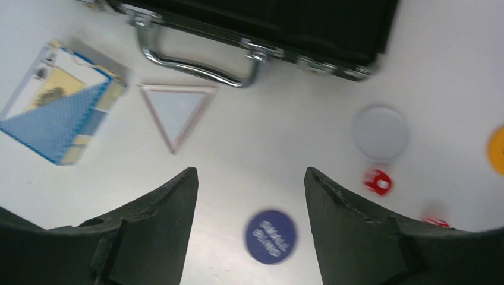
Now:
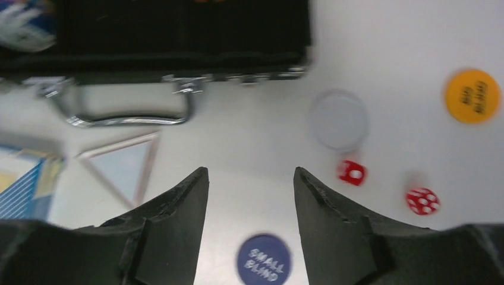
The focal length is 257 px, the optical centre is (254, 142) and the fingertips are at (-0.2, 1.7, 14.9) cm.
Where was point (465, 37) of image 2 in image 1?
out of view
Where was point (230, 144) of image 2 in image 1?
[276, 121]
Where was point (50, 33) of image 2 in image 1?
out of view
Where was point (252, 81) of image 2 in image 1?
[318, 68]
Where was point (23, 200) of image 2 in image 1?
[84, 108]
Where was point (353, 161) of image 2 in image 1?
[383, 172]
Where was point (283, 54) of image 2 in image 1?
[354, 53]
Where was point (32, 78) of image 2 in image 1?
[123, 4]
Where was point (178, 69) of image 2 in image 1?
[256, 36]
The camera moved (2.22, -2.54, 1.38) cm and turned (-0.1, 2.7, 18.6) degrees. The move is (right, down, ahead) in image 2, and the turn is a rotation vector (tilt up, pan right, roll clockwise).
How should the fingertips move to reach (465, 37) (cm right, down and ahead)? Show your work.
Match in image 1: out of view, so can't triangulate
Depth ≈ 23.1 cm
Right of the camera ≈ 19.2 cm
Down from the camera ≈ -9.6 cm
From the fingertips = (right, down, depth) - fingertips = (19.2, -9.6, 23.1) - (-0.2, 1.7, 14.9) = (19.4, -11.3, 8.2) cm
If I closed now, would that point be between the fingertips? no
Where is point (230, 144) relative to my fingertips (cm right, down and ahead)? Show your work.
Match in image 1: (276, 121)
Lens distortion: small
With the camera's turn undone = (276, 121) rotated by (0.1, -2.7, -18.6) degrees = (256, 117)
Disparity in y = 117 - 144 = -27 px
Pixels from centre = 117 - 142 = -25 px
Depth = (focal length × move down - pixels from centre × move ahead) / disparity = (257 × (-2.54) - (-25) × 1.38) / (-27) = (-652.78 - (-34.5)) / (-27) = -618.28 / (-27) = 22.9 cm
Right of the camera = (x - centre x) × depth / focal length = (230 - 254) × 22.9 / 257 = -2.1 cm
Down from the camera = (y - centre y) × depth / focal length = (144 - 142) × 22.9 / 257 = 0.2 cm
From the fingertips = (right, down, depth) - fingertips = (-2.1, 0.2, 22.9) - (-0.2, 1.7, 14.9) = (-1.9, -1.5, 8.0) cm
If I closed now, would that point be between the fingertips? no
